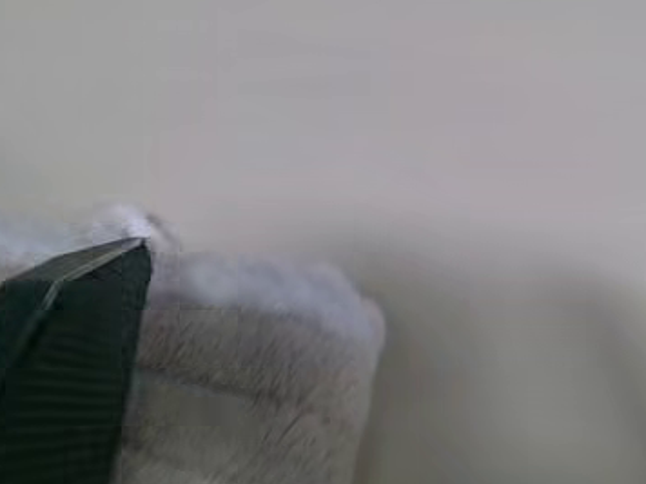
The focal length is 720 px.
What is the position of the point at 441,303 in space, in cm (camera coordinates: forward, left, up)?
(13.5, -2.3, -1.2)

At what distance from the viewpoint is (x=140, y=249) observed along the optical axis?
96mm

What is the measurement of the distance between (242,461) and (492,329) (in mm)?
52

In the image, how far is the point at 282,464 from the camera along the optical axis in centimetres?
10.8

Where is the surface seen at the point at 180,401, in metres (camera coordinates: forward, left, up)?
(0.114, 0.022, -0.025)

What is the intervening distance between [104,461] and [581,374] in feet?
0.271

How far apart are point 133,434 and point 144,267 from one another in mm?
31

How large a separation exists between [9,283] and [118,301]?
0.013 m

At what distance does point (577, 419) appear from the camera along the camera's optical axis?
0.119 meters

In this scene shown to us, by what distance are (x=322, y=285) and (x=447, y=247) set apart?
0.030 meters

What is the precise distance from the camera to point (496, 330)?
0.432 ft

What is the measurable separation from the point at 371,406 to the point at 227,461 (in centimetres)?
2.5

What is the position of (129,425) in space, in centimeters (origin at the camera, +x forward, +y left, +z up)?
(11.2, 2.9, -2.8)

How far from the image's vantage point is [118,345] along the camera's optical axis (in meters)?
0.084

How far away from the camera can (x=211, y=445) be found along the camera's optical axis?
11.0cm

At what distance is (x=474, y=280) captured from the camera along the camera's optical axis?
140 mm

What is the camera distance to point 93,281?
0.262 ft

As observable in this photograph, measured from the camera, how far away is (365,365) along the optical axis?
4.80 inches
